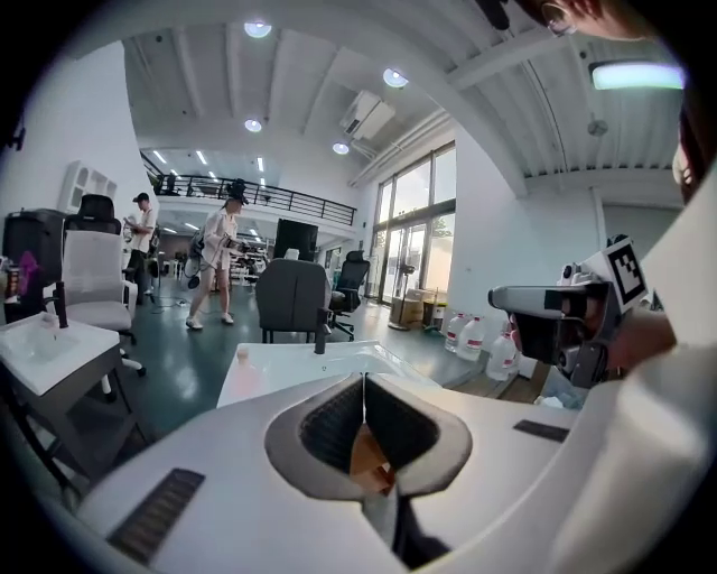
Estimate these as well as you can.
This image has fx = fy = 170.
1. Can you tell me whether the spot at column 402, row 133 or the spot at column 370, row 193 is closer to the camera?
the spot at column 402, row 133
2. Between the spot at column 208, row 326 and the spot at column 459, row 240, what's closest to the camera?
The spot at column 208, row 326 is in front.
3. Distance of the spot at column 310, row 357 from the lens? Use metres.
About 0.60 m.
